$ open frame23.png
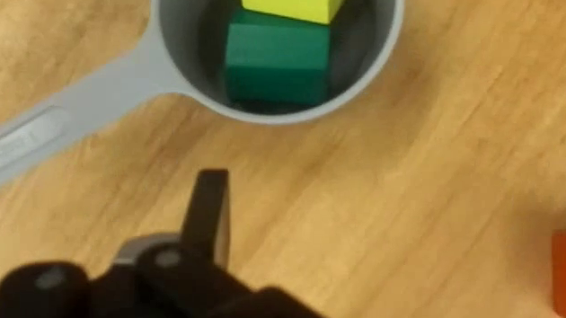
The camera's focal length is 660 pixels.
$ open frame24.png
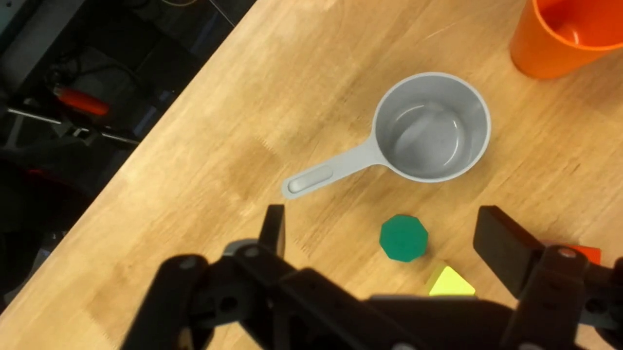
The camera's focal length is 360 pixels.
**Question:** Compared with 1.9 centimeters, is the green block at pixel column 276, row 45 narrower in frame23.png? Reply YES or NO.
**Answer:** NO.

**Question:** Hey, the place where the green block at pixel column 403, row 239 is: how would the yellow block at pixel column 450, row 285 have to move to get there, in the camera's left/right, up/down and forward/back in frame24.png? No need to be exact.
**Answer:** 4 centimeters left, 3 centimeters up and 0 centimeters forward.

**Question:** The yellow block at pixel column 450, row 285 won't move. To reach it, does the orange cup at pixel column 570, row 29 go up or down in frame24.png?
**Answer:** Down.

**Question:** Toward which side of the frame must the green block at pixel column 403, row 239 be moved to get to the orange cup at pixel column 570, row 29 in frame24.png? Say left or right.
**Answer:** Right.

